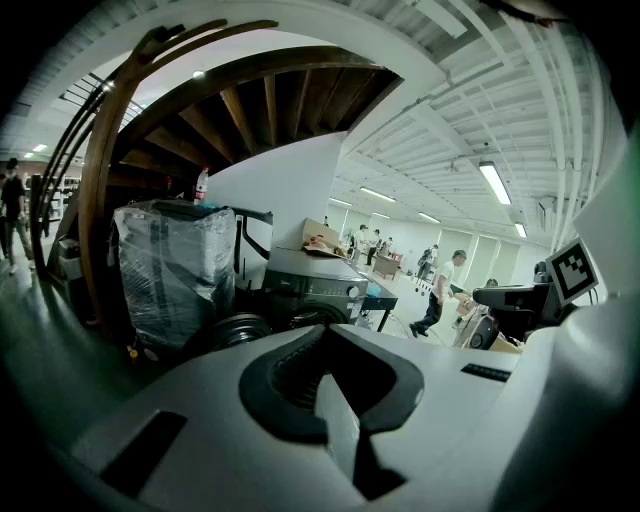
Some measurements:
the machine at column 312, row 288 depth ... 0.75 meters.
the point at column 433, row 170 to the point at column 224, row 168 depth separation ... 0.60 meters.
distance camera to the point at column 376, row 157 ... 2.42 meters.
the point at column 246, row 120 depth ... 0.98 meters.
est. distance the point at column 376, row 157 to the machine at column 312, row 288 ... 2.79 meters.
